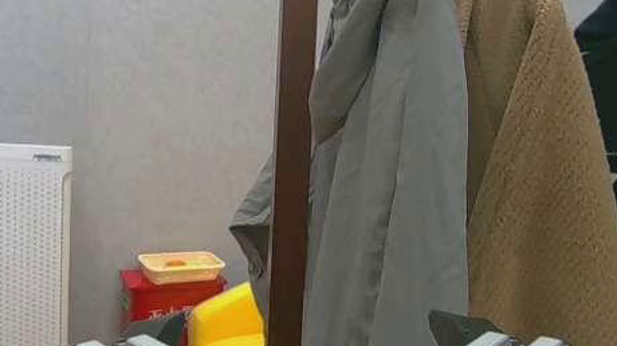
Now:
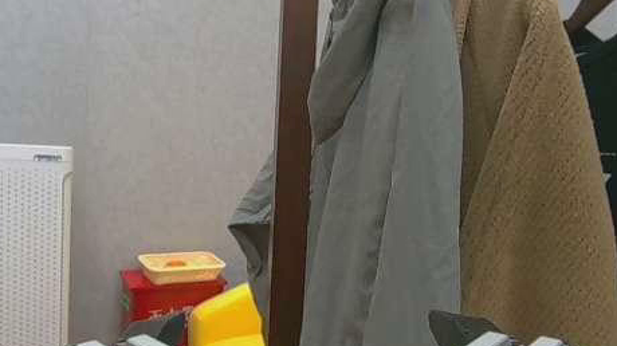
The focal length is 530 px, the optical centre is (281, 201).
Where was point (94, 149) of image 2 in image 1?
[94, 149]
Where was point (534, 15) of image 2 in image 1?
[539, 13]
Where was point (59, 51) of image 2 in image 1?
[59, 51]
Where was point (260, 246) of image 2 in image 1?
[261, 247]
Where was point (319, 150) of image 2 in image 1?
[320, 151]
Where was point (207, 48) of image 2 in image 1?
[207, 48]
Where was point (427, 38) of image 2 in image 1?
[432, 36]
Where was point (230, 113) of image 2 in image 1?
[230, 113]
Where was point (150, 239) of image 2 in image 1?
[150, 239]
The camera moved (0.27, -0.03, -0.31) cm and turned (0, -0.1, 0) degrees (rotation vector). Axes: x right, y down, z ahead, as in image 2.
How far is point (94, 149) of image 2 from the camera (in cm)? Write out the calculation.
Match in image 1: (94, 149)
Lens distortion: small
Corrected for the turn = (94, 149) rotated by (0, 0.1, 0) degrees = (95, 149)
Parallax in x = 95 − 94 = 1 px, too small to triangulate
Depth by eye ≈ 188.0 cm
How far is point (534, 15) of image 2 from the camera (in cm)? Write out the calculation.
Match in image 1: (539, 13)
Lens distortion: small
Corrected for the turn = (539, 13) rotated by (0, 0.1, 0) degrees = (540, 13)
Parallax in x = 540 − 534 = 6 px, too small to triangulate
Depth by eye ≈ 35.0 cm
